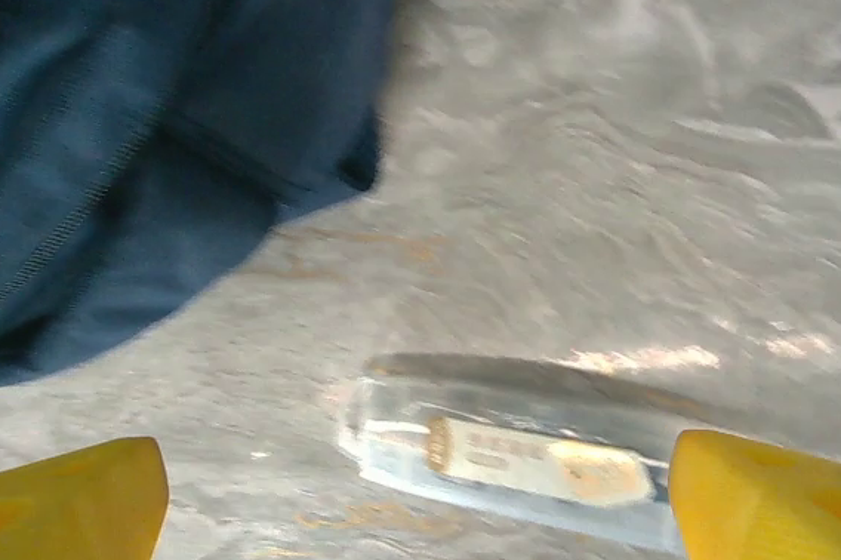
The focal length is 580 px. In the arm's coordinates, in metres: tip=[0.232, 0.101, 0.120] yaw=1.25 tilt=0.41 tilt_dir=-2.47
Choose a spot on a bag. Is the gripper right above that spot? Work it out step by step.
Bag: at (162, 60)
Where the gripper would land: (526, 282)
Gap right in the image ≈ -0.064 m
Gap up in the image ≈ 0.068 m
Image right, in the arm's axes = (cos(yaw), sin(yaw)) = (cos(1.25), sin(1.25)) = (0.315, 0.949)
Image up, in the arm's axes = (-sin(yaw), cos(yaw)) = (-0.949, 0.315)
Move = gap right × image right + gap up × image up = -0.064 × (0.315, 0.949) + 0.068 × (-0.949, 0.315) = (-0.085, -0.039) m
Target = tip + move = (0.232, 0.101) + (-0.085, -0.039) = (0.147, 0.062) m
Length of the move = √((-0.085)² + (-0.039)²) = 0.094 m
Lined up (within 0.02 m)? 0.094 ≥ 0.02, so no
